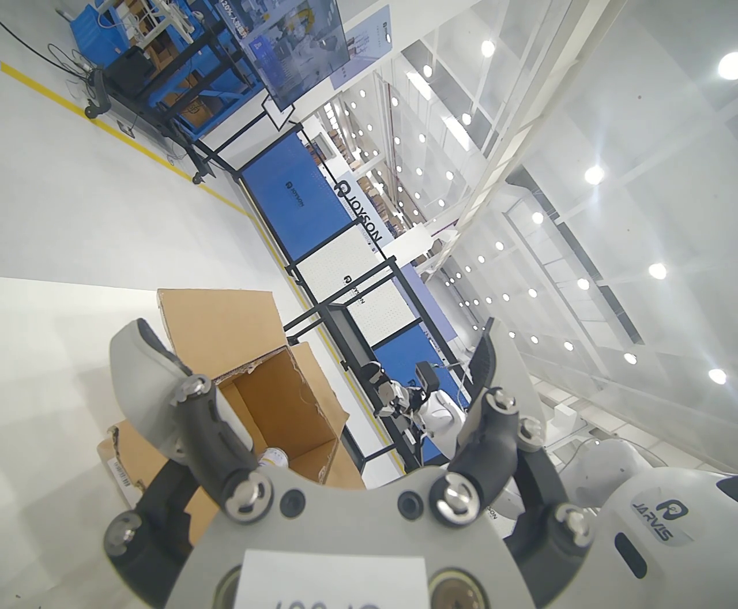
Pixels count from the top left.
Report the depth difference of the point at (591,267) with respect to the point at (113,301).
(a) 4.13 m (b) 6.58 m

a

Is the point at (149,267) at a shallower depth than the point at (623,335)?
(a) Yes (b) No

a

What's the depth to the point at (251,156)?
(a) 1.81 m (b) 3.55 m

b

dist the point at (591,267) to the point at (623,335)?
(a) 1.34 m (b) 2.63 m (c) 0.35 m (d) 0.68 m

a

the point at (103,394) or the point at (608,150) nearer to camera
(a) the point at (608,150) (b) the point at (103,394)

b

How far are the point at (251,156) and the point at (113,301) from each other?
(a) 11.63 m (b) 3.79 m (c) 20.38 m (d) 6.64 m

b

